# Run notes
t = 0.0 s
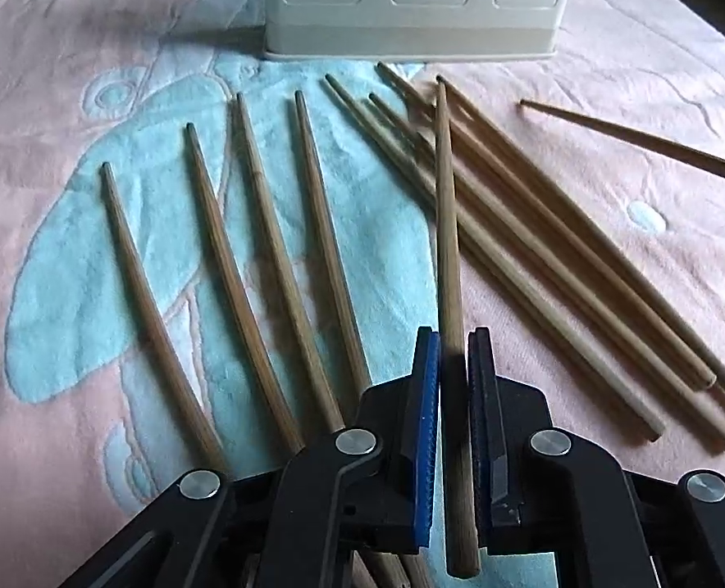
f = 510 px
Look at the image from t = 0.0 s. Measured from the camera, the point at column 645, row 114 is 26 centimeters away.
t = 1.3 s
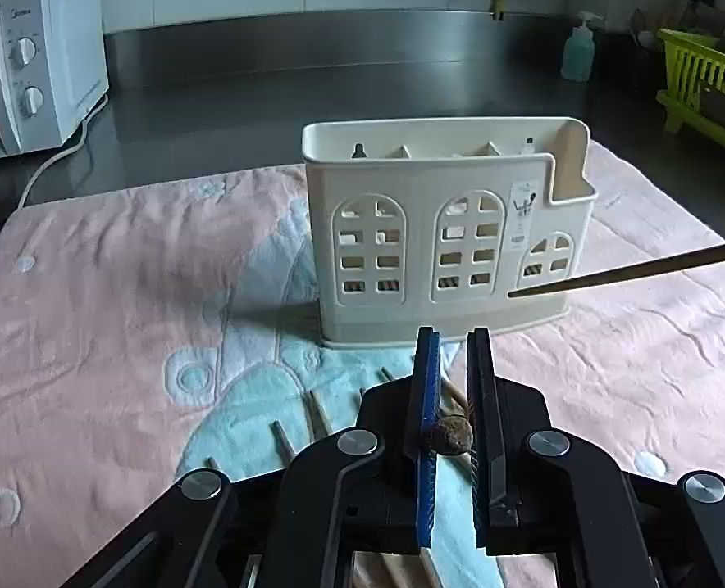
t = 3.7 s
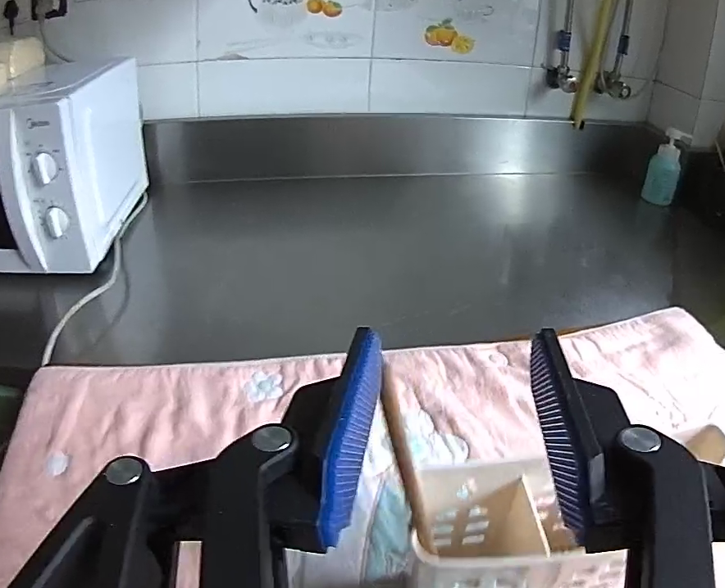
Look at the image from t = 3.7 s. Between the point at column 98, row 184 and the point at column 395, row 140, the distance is 56 centimeters.
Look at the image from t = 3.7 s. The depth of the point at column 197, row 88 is 85 centimeters.
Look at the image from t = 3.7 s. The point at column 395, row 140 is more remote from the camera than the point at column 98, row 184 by 30 centimeters.
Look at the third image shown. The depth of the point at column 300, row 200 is 88 centimeters.
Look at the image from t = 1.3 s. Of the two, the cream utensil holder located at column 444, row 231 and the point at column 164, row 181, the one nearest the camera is the cream utensil holder located at column 444, row 231.
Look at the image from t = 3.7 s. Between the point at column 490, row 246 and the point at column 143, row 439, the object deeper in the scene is the point at column 490, row 246.
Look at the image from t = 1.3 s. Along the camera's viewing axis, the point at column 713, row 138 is 65 centimeters out.
